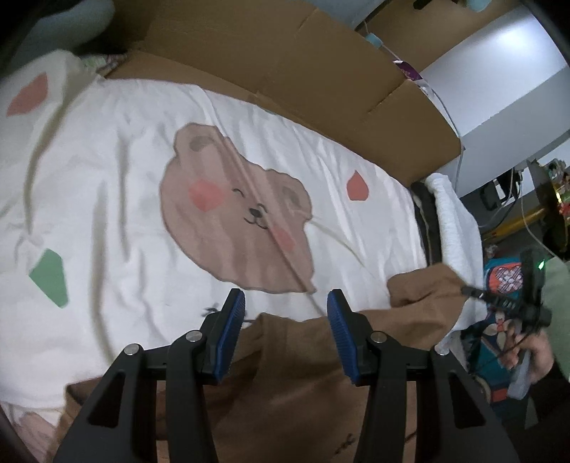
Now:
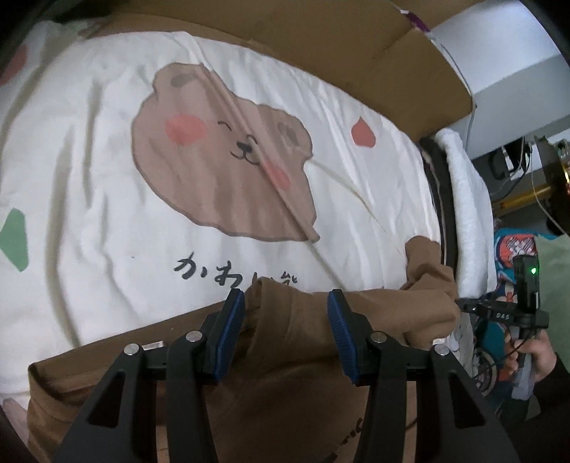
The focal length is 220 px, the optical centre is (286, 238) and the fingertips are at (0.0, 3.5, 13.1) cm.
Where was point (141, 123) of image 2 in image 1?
[168, 187]
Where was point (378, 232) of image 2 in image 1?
[367, 279]
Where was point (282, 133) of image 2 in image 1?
[286, 197]
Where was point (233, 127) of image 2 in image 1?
[245, 194]
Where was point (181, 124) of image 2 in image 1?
[202, 190]
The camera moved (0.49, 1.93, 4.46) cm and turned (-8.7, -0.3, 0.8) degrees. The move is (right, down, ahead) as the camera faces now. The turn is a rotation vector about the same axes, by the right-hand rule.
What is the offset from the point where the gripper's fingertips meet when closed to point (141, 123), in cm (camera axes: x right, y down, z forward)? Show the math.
In image 1: (168, 187)
Lens distortion: too large to triangulate
Depth: about 13.5 cm
Right of the camera: about -12.0 cm
Down from the camera: about -9.6 cm
From the fingertips = (right, down, depth) - fingertips = (-12.0, -9.6, 13.5) - (0.0, 3.5, 13.1) = (-12.0, -13.1, 0.4) cm
If I closed now, would that point be between the fingertips? no
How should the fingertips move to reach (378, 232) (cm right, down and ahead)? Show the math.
In image 1: (367, 279)
Lens distortion: too large to triangulate
Depth: about 26.0 cm
Right of the camera: about 11.6 cm
Down from the camera: about -0.7 cm
From the fingertips = (right, down, depth) - fingertips = (11.6, -0.7, 26.0) - (0.0, 3.5, 13.1) = (11.6, -4.2, 12.9) cm
If I closed now, would that point be between the fingertips? no
